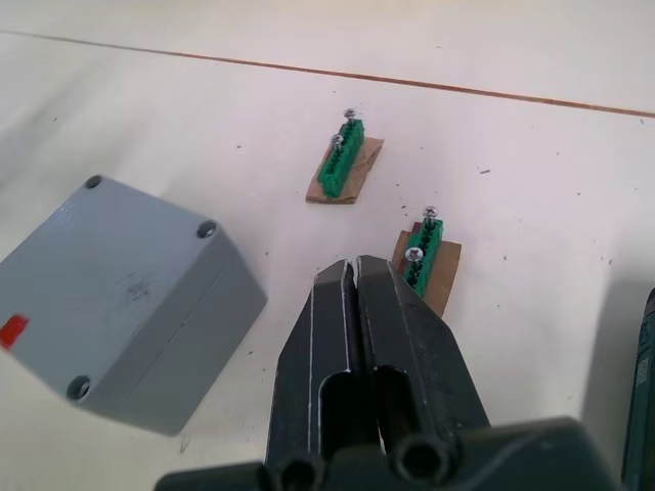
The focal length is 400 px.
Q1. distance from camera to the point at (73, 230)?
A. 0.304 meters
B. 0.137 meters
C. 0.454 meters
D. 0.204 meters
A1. B

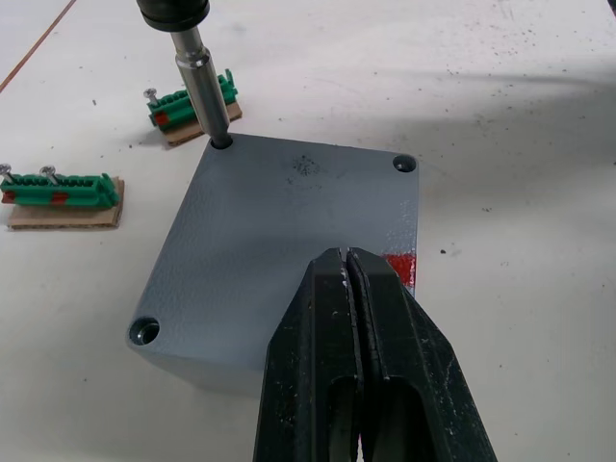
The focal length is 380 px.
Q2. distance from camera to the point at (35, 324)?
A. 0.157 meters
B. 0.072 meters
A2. A

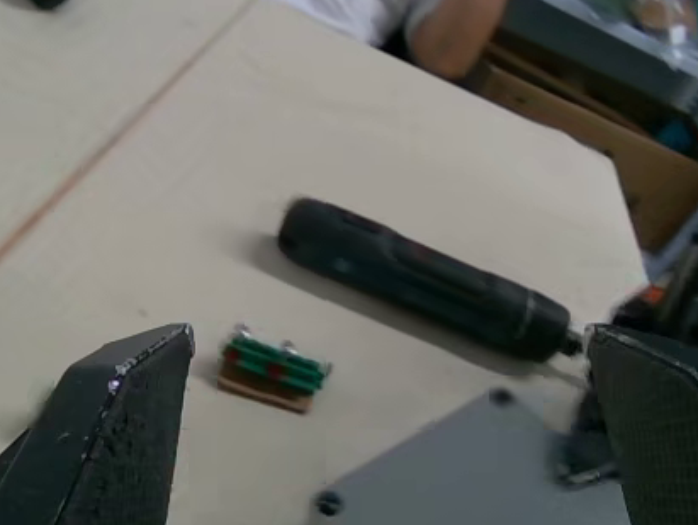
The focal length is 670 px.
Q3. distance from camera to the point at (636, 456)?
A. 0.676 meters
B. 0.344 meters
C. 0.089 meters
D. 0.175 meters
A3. C

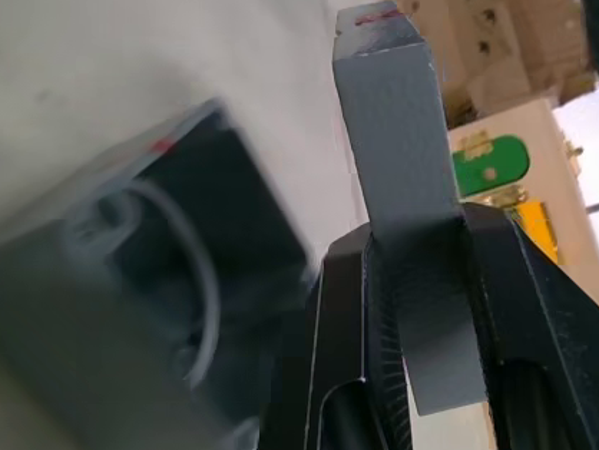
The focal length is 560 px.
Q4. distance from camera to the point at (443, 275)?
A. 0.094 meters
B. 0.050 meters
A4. A

